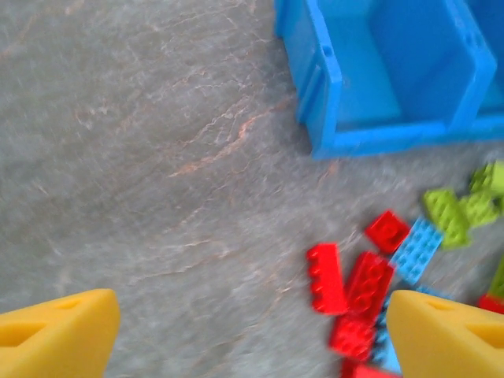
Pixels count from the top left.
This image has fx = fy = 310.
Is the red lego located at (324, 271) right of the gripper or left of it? Right
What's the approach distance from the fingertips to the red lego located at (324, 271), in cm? 15.8 centimeters
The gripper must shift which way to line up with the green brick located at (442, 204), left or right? Right
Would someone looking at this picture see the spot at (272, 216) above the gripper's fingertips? Yes
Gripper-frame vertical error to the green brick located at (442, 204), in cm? 9.3 centimeters down
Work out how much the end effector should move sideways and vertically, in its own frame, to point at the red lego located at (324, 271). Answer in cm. 6.8 centimeters right, 12.2 centimeters down
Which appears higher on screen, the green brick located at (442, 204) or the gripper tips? The green brick located at (442, 204)
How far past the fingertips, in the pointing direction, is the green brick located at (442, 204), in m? 0.237 meters
